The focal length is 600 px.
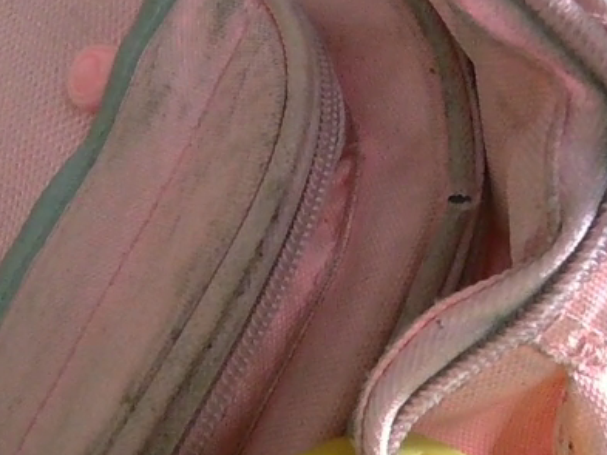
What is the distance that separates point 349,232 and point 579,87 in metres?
0.056

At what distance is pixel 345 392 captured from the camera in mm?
103

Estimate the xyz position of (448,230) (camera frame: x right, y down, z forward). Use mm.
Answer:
(26, 1, 105)

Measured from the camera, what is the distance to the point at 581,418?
0.083 meters

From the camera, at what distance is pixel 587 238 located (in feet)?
0.237

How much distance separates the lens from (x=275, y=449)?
4.05 inches

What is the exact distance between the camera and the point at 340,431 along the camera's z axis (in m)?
0.099

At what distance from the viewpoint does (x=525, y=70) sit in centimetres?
8.1

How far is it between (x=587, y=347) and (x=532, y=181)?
2.6 cm

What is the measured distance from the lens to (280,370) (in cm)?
11.0

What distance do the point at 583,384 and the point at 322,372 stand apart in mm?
44

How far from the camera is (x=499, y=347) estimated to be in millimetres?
73

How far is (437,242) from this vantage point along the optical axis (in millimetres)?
106

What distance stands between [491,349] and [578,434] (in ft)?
0.080

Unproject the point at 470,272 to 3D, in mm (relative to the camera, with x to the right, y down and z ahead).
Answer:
(29, 8, 103)

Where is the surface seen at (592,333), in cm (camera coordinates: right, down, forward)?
(4.2, 1.5, 8.3)
